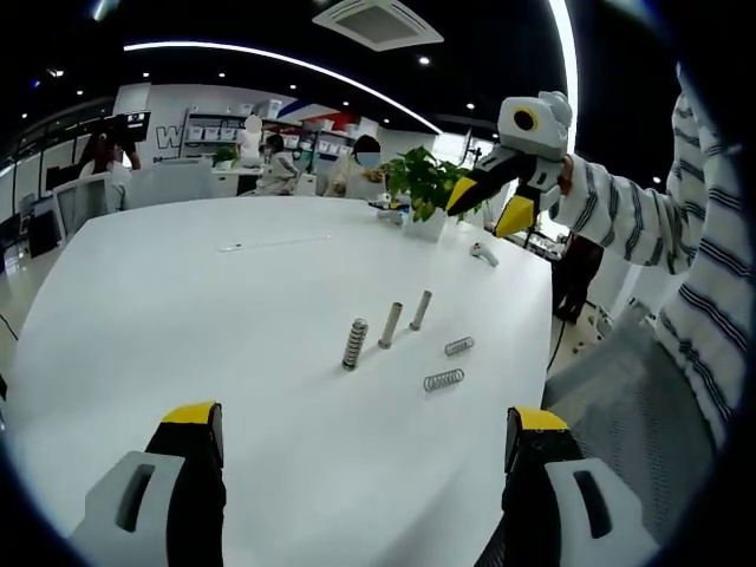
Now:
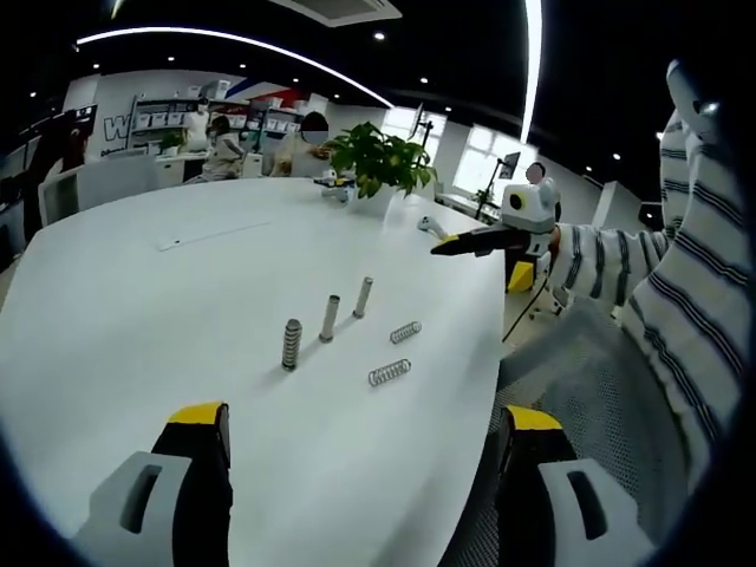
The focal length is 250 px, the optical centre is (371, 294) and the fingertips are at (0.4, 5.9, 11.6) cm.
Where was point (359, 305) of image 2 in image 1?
[417, 317]
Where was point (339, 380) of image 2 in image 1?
[395, 384]
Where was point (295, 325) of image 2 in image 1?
[362, 324]
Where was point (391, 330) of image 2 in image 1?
[446, 342]
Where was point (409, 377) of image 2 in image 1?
[461, 386]
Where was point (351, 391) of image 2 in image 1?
[405, 396]
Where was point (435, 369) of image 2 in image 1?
[485, 380]
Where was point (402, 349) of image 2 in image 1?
[455, 361]
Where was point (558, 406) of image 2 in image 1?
[596, 426]
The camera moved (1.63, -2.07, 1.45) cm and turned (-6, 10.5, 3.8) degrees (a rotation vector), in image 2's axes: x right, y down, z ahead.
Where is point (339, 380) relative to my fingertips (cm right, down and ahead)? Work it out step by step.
In image 1: (395, 384)
Lens distortion: small
Corrected for the turn = (395, 384) rotated by (6, -10.5, -3.8) degrees = (354, 355)
Parallax in y = 355 − 380 = -25 px
Pixels from centre = 355 − 294 = 61 px
Depth = (focal length × move down − pixels from centre × move ahead) ÷ parallax = (250 × (-2.07) − 61 × 1.45) ÷ (-25) = (-517.5 − 88.45) ÷ (-25) = -605.95 ÷ (-25) = 24.2 cm
Right of the camera ≈ -3.3 cm
Down from the camera ≈ 8.8 cm
Offset = (right, down, depth) − fingertips = (-3.3, 8.8, 24.2) − (0.4, 5.9, 11.6) = (-3.7, 2.9, 12.6) cm
Is that point where the fingertips would close? no
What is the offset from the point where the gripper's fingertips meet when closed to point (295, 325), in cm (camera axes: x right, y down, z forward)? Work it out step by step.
In image 1: (362, 324)
Lens distortion: small
Corrected for the turn = (362, 324) rotated by (6, -10.5, -3.8) degrees = (317, 300)
Parallax in y = 300 − 325 = -25 px
Pixels from centre = 300 − 294 = 6 px
Depth = (focal length × move down − pixels from centre × move ahead) ÷ parallax = (250 × (-2.07) − 6 × 1.45) ÷ (-25) = (-517.5 − 8.7) ÷ (-25) = -526.2 ÷ (-25) = 21.0 cm
Right of the camera ≈ -6.7 cm
Down from the camera ≈ 2.7 cm
Offset = (right, down, depth) − fingertips = (-6.7, 2.7, 21.0) − (0.4, 5.9, 11.6) = (-7.1, -3.2, 9.4) cm
Is that point where the fingertips would close? no
